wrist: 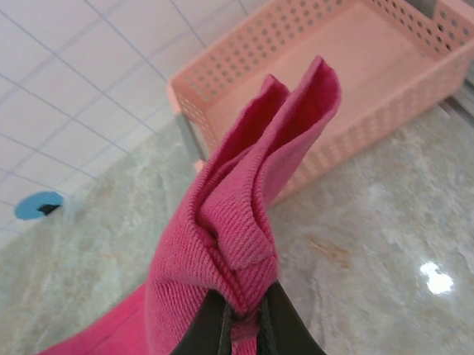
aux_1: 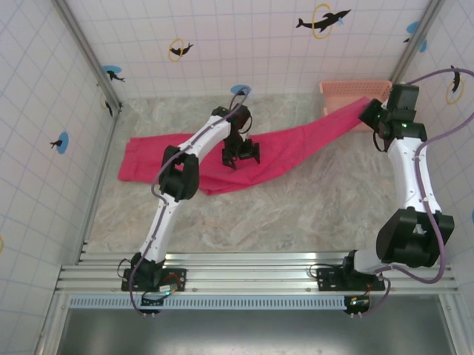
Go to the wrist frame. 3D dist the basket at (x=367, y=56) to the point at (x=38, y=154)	48 cm.
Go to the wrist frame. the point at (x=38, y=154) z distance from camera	48 cm.
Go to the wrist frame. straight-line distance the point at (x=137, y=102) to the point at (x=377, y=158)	33 cm.
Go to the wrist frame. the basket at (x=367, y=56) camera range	39 cm.
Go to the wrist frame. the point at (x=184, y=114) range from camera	40 cm.
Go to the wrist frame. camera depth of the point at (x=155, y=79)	45 cm.
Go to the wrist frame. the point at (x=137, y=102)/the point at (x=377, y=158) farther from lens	The point at (x=137, y=102).
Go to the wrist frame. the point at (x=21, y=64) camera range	37 cm.
